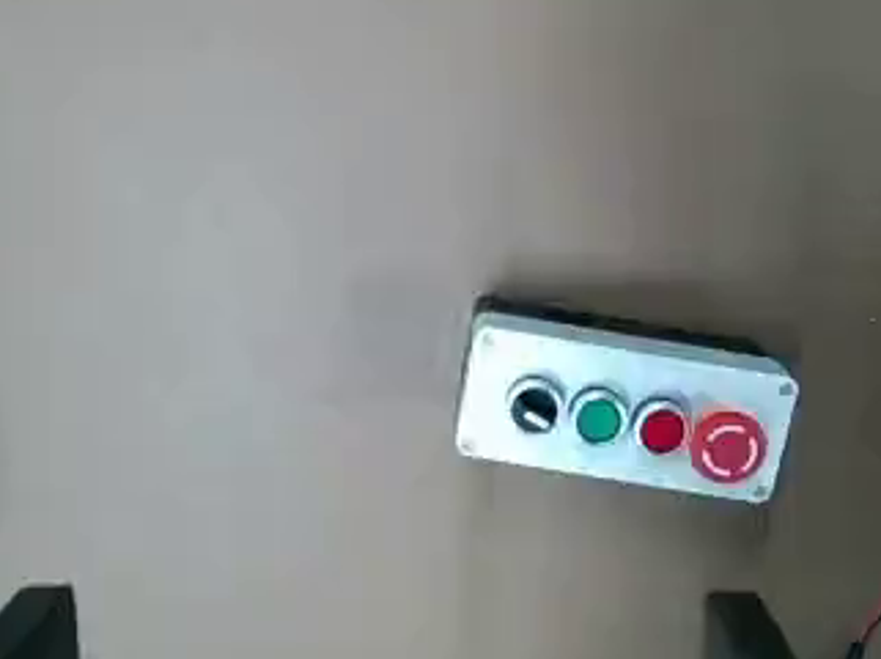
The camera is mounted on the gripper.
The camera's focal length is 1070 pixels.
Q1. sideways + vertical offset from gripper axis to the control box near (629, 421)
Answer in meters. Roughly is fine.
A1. right: 0.09 metres and down: 0.08 metres

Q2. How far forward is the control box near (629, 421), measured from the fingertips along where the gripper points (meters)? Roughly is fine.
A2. 0.39 metres

